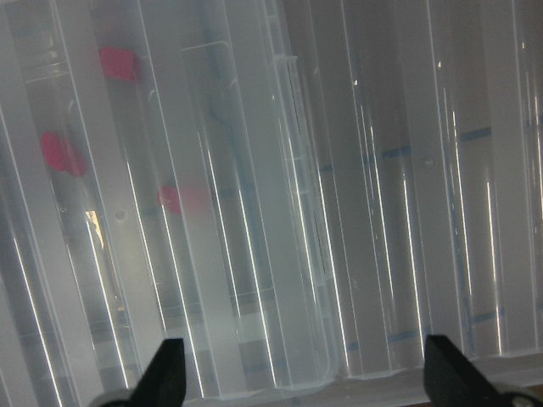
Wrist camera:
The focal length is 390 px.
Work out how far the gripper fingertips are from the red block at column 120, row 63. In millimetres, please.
265 millimetres
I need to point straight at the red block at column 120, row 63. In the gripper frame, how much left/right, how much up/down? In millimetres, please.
left: 134 millimetres, up: 156 millimetres
